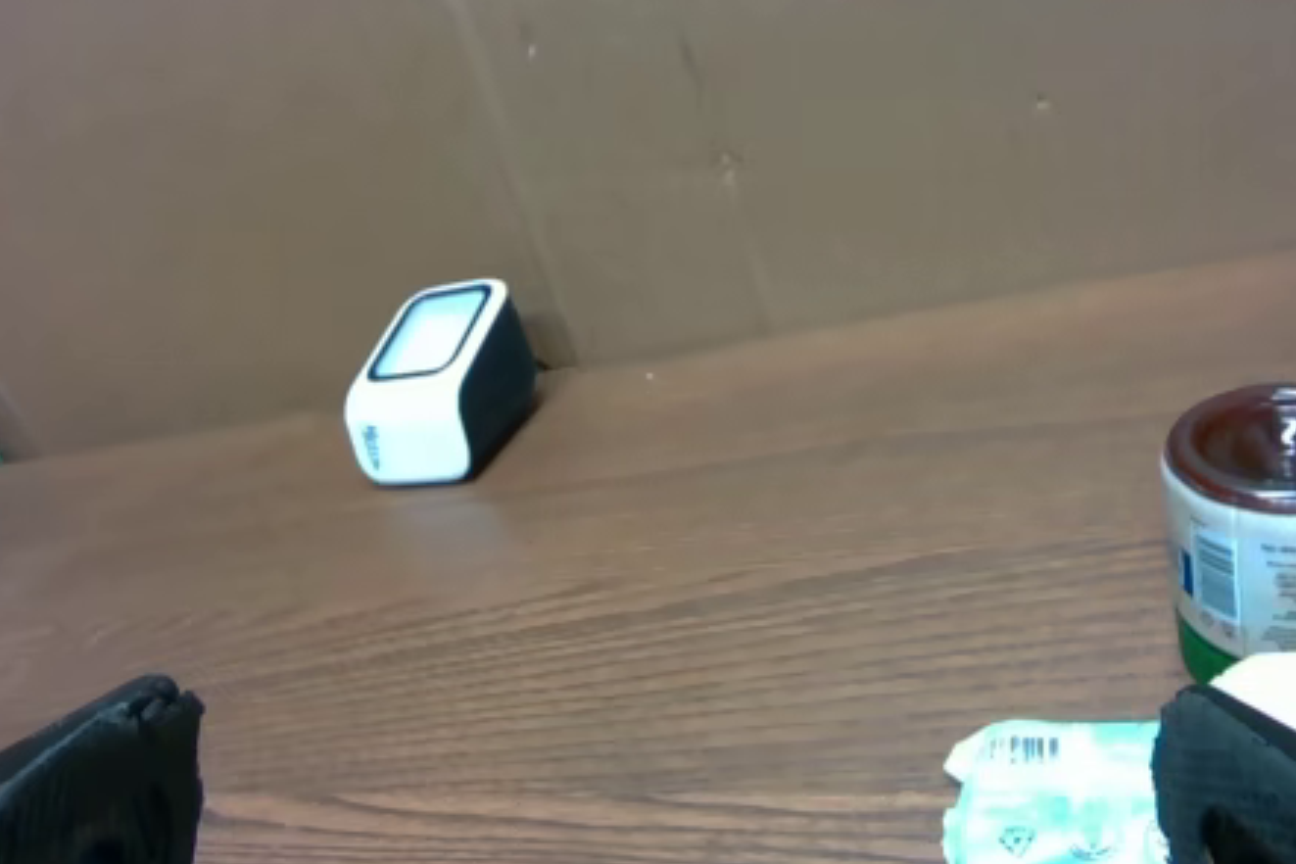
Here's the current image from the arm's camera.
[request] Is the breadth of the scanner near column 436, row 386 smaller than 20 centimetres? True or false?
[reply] True
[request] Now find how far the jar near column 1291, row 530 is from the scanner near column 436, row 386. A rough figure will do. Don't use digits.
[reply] Forty-five centimetres
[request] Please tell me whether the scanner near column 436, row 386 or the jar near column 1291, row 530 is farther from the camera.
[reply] The scanner
